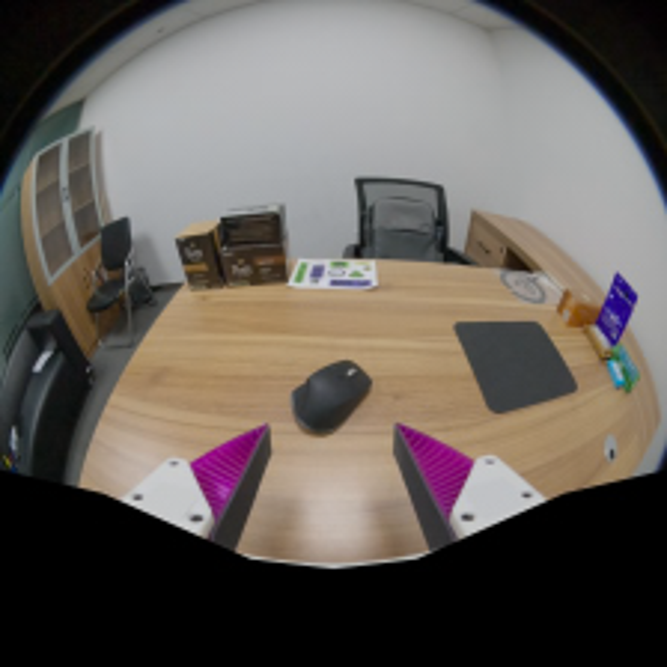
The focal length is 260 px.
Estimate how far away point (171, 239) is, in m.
1.671
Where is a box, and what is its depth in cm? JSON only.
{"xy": [198, 245], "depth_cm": 49.2}
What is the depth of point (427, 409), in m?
0.335
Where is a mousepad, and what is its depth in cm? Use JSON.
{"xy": [516, 364], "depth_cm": 38.2}
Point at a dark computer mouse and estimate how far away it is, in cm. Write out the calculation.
Location: (329, 394)
Edge pixels: (302, 424), (359, 367)
Apparent size = √((359 − 302)² + (424 − 367)²) = 81 px
True size ≈ 10.6 cm
Distance from the camera = focal length × true size / apparent size = 260 × 10.6 / 81 = 34.0 cm
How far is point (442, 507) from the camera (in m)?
0.072
